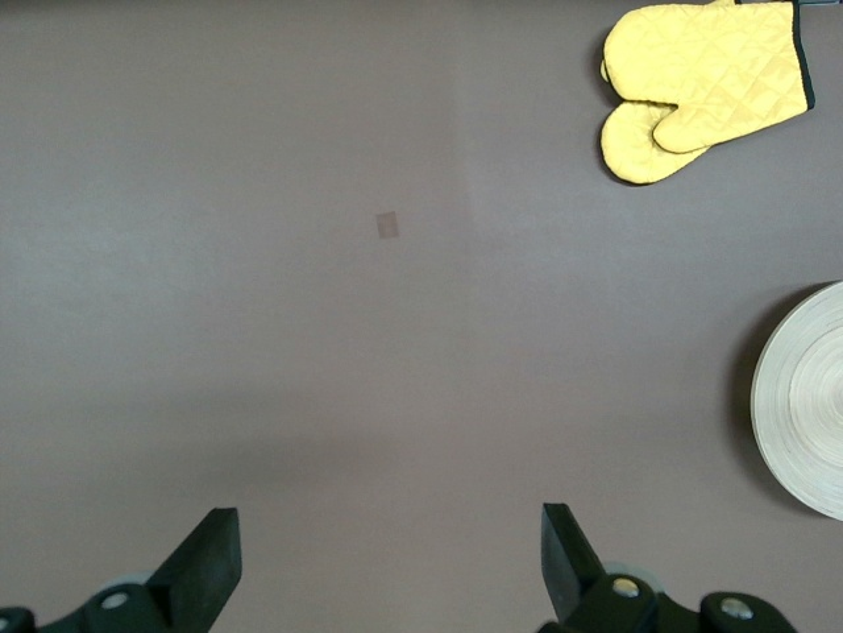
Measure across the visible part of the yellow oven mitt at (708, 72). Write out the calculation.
Physical span ~ 21.8 cm
Endpoints: (615, 89), (802, 55)
Span in the image = sqrt((802 - 615)**2 + (89 - 55)**2) = 190 px
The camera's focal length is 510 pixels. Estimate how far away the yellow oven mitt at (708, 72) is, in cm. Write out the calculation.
Distance = focal length * physical span / span in the image = 510 * 21.8 / 190 = 58.5 cm
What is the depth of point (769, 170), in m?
0.611
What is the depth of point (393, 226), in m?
0.610
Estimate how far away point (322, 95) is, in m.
0.601
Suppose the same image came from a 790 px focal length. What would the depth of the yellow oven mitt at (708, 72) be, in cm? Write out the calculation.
Distance = focal length * physical span / span in the image = 790 * 21.8 / 190 = 90.6 cm
